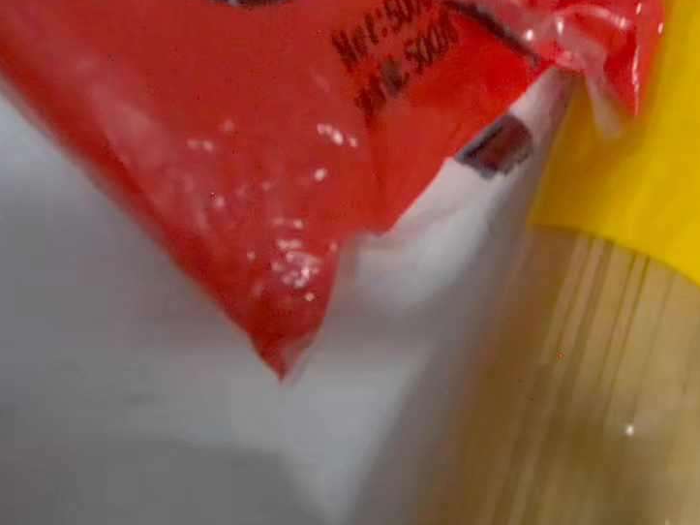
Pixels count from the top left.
The range from the camera to the spot at pixel 185,358 is 11.2 centimetres.
The spot at pixel 611,360 lies at roughly 10.4 centimetres from the camera.
Measured from the camera, the spot at pixel 576,169 is 11.7 centimetres away.
The segment joining the spot at pixel 185,358 and the spot at pixel 611,360 has a length of 6.6 centimetres.
Along the camera's viewing axis, the spot at pixel 680,135 is 11.0 centimetres out.
The spot at pixel 81,146 sits 9.5 centimetres from the camera.
The spot at pixel 347,231 is at a depth of 9.9 centimetres.
